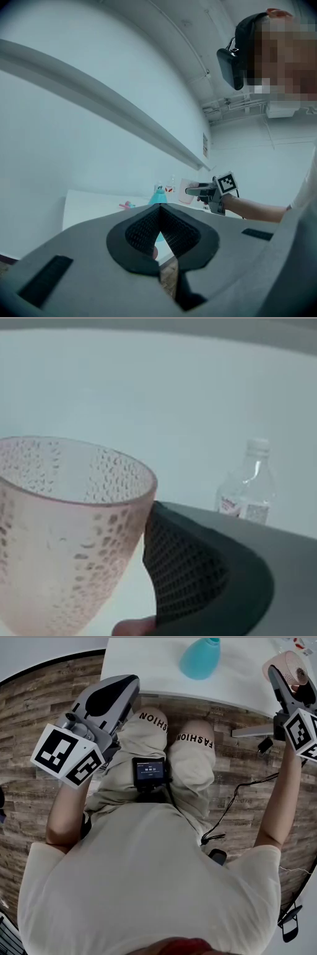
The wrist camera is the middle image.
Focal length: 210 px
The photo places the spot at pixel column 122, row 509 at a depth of 72mm.
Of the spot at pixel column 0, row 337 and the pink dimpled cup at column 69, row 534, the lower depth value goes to the pink dimpled cup at column 69, row 534.
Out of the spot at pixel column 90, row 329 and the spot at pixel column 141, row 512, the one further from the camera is the spot at pixel column 90, row 329.
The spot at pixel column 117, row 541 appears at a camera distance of 79mm.
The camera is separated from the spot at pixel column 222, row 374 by 639mm.
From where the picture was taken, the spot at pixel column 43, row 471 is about 96mm away.
